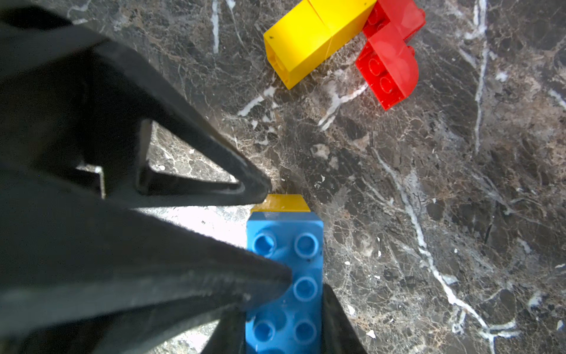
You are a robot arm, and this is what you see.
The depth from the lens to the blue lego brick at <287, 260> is 78 millimeters.
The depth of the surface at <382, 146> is 174 millimeters.
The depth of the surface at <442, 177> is 173 millimeters.
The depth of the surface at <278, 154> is 178 millimeters.
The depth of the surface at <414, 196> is 175 millimeters.
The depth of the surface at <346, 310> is 182 millimeters.
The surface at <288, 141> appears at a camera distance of 177 millimeters.
